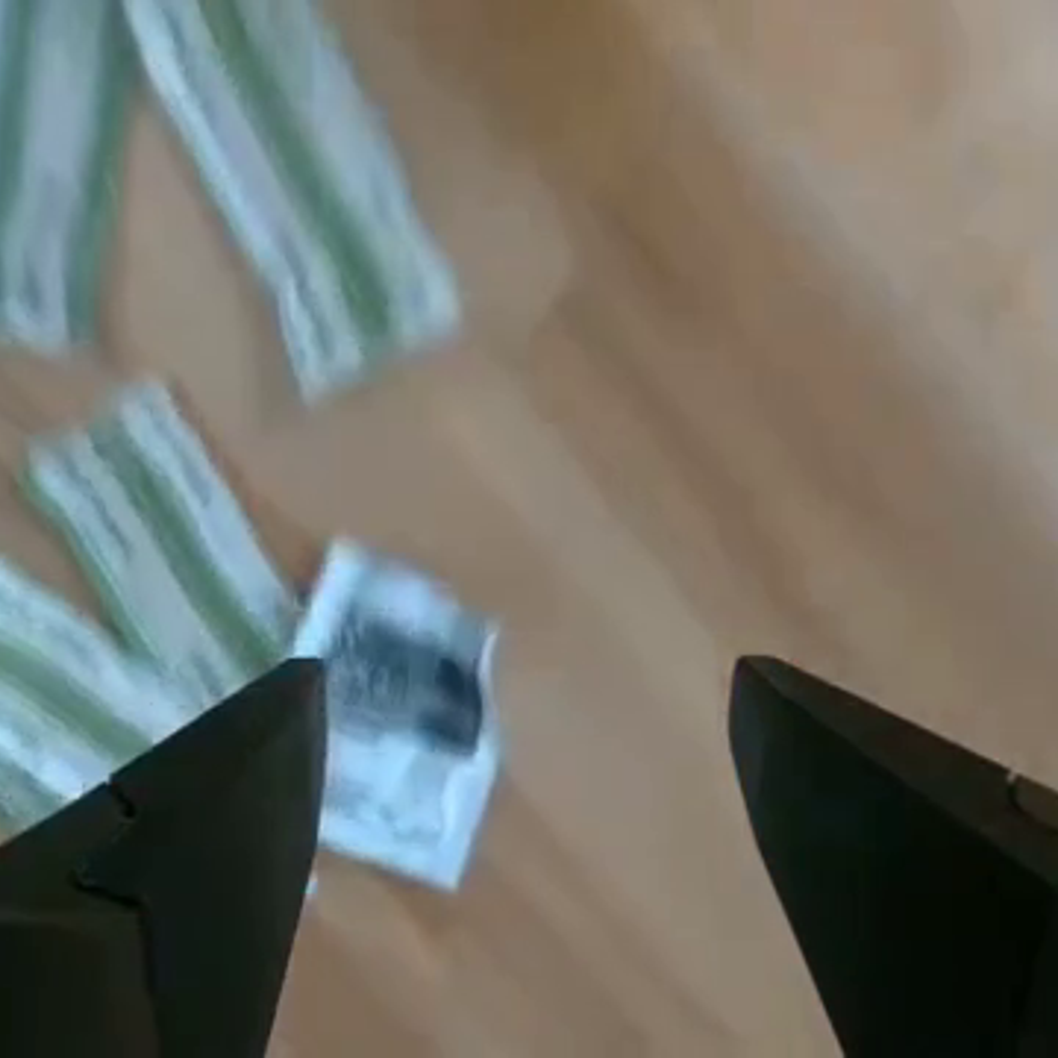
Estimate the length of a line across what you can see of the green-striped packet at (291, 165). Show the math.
Real span ~ 3.3 cm
Edges: (219, 201), (379, 122)
Apparent span = sqrt((379 - 219)**2 + (201 - 122)**2) = 178 px
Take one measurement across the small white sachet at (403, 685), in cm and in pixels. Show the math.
Real span ~ 5.8 cm
Edges: (348, 854), (437, 586)
Apparent span = sqrt((437 - 348)**2 + (854 - 586)**2) = 282 px
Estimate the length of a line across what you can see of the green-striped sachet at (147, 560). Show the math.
Real span ~ 3.4 cm
Edges: (98, 592), (237, 504)
Apparent span = sqrt((237 - 98)**2 + (592 - 504)**2) = 165 px
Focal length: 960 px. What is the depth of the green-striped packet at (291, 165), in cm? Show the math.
Distance = focal length * real span / apparent span = 960 * 3.3 / 178 = 17.8 cm
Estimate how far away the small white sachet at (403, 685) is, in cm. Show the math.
Distance = focal length * real span / apparent span = 960 * 5.8 / 282 = 19.7 cm
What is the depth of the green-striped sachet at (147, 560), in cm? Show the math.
Distance = focal length * real span / apparent span = 960 * 3.4 / 165 = 19.8 cm
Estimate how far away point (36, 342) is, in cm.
18.3
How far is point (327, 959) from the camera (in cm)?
20.1
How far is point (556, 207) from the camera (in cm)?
17.5
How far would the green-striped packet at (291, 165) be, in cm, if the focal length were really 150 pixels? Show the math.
Distance = focal length * real span / apparent span = 150 * 3.3 / 178 = 2.8 cm
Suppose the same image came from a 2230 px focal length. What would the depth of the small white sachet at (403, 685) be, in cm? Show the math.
Distance = focal length * real span / apparent span = 2230 * 5.8 / 282 = 45.9 cm
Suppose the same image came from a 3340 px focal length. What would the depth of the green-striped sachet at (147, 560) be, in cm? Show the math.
Distance = focal length * real span / apparent span = 3340 * 3.4 / 165 = 68.8 cm
